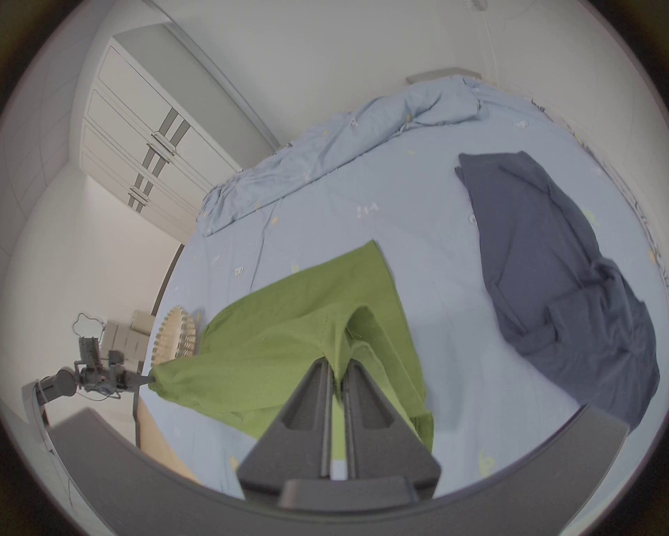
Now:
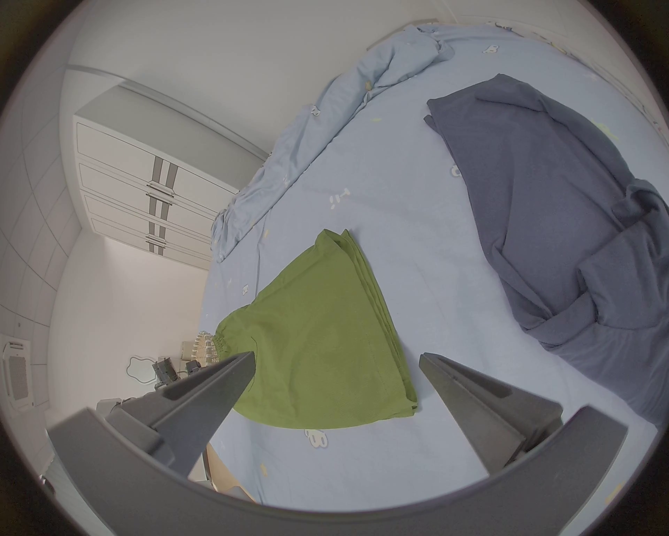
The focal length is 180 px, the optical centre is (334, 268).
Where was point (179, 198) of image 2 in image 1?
[178, 158]
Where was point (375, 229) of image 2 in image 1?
[400, 246]
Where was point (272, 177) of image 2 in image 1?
[292, 168]
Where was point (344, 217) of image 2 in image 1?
[371, 229]
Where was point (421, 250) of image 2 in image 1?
[438, 272]
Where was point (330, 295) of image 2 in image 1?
[353, 293]
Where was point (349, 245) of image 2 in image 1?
[375, 253]
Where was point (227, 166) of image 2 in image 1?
[236, 141]
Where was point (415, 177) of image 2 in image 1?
[440, 214]
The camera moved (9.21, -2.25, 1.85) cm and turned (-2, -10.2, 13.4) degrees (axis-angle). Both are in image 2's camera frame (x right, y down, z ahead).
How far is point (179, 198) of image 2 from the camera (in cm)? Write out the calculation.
Match in image 1: (178, 158)
Lens distortion: too large to triangulate
Depth by eye ≈ 107.1 cm
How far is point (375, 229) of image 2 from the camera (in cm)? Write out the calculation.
Match in image 1: (400, 246)
Lens distortion: small
Corrected for the turn = (400, 246) rotated by (2, 10.2, -13.4) degrees = (431, 217)
Disparity in x = 431 − 375 = 56 px
Pixels from centre = 431 − 334 = 97 px
Depth = (focal length × move right − pixels from centre × move ahead) / disparity = (180 × 9.21 − 97 × 1.85) / 56 = (1657.8 − 179.45) / 56 = 1478.35 / 56 = 26.4 cm
